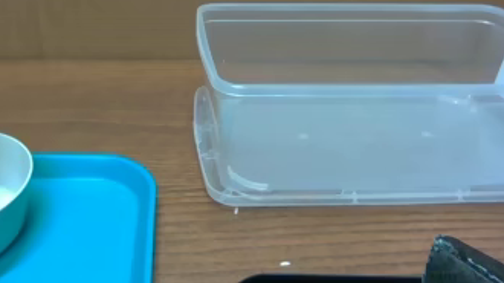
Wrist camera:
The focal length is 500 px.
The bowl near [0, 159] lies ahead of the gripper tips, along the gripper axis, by 247 millimetres.
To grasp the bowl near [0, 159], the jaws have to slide left.
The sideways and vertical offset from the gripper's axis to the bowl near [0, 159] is 143 millimetres to the left and 142 millimetres down.
